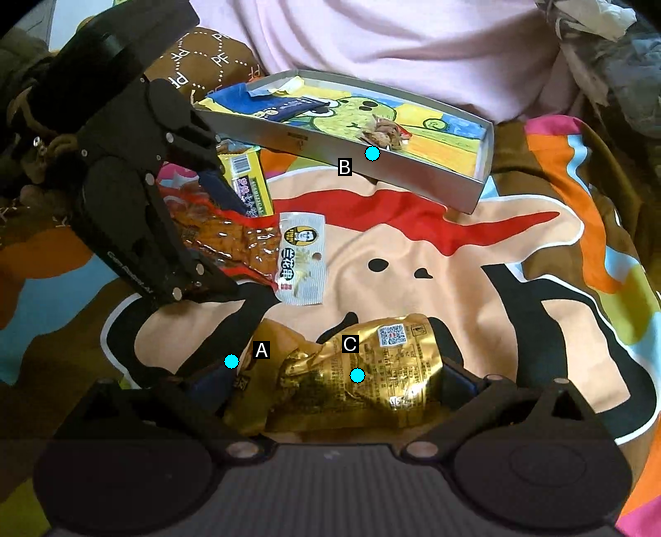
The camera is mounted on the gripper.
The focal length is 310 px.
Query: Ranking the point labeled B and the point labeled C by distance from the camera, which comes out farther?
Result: The point labeled B is farther.
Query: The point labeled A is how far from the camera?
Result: Roughly 0.121 meters.
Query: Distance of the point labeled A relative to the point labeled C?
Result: roughly 0.053 meters
